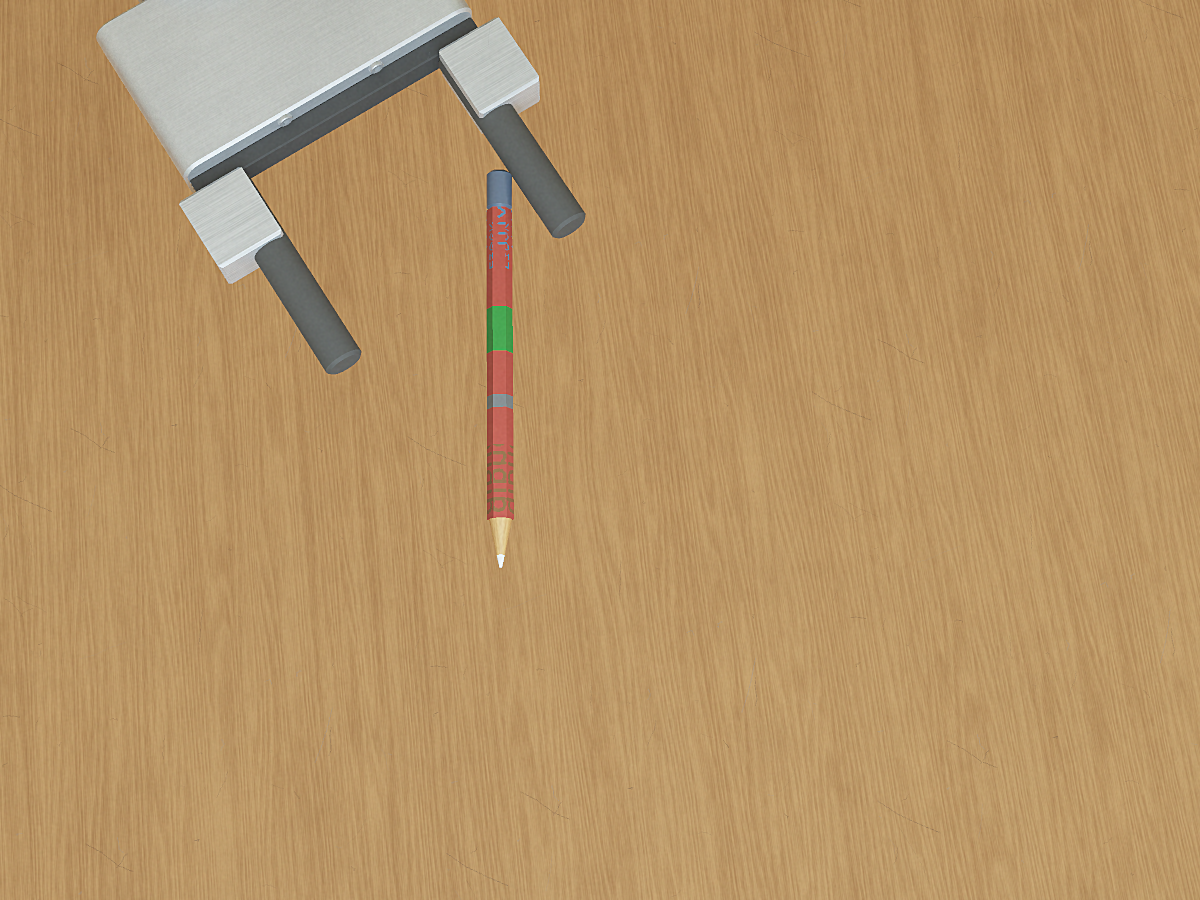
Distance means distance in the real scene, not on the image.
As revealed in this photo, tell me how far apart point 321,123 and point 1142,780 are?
45.31 inches

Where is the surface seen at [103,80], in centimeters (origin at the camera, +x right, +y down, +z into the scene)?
(-47.4, -35.3, 167.4)

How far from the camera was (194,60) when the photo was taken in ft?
1.847

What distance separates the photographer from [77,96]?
166.9 centimetres

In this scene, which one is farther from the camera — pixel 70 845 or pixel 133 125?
pixel 133 125

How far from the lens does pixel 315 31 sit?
0.566m

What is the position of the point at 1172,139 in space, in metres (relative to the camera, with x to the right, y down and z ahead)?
(0.544, -0.295, 1.667)

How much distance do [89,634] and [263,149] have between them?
105.0cm

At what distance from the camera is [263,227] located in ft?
1.821

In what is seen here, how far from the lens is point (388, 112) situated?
5.470 feet

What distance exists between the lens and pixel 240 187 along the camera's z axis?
55.8 centimetres

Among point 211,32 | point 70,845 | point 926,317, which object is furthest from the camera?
point 926,317

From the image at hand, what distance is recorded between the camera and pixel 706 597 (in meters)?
1.540

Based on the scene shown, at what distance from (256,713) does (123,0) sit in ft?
2.323

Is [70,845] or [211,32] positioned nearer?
[211,32]

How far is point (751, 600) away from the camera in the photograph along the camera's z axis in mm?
1539

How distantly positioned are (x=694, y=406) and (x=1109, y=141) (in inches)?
18.83

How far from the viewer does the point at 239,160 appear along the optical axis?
56.4 centimetres

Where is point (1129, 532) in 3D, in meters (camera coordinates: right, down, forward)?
(0.471, 0.073, 1.559)

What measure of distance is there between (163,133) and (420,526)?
39.77 inches

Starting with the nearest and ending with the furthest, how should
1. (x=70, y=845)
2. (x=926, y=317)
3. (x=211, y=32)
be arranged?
(x=211, y=32) → (x=70, y=845) → (x=926, y=317)

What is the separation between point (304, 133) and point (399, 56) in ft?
0.132
